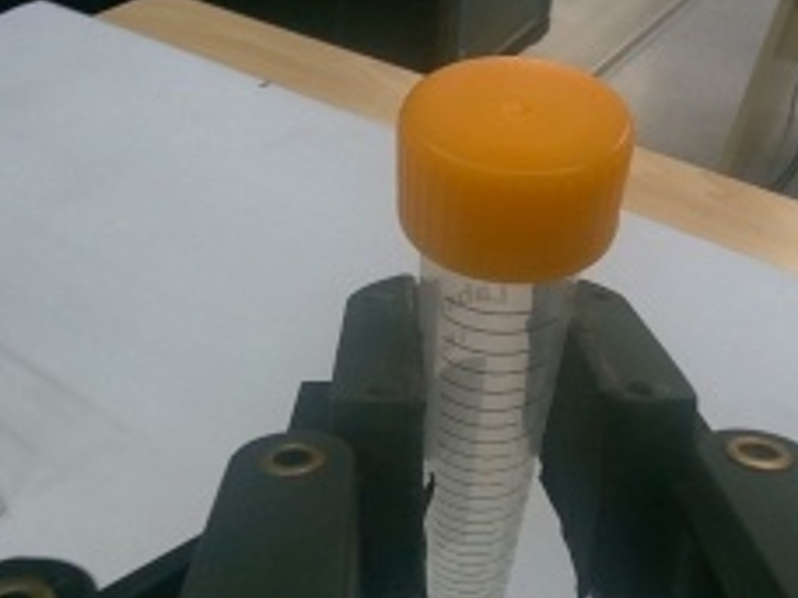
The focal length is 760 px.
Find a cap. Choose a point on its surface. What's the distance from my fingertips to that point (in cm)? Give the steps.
Where the fingertips would meet: at (486, 394), depth ≈ 11.2 cm
Cap: at (512, 127), depth ≈ 5.9 cm
Forward = object depth − fingertip depth = 5.9 − 11.2 = -5.3 cm
Right of the fingertips ≈ -0.2 cm
Down from the fingertips ≈ -2.4 cm
Total distance = √(forward² + right² + down²) = √((-5.3)² + (-0.2)² + (-2.4)²) = 5.8 cm
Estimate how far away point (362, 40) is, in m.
1.468
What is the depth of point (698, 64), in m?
2.104
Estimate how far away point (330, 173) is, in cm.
39.2
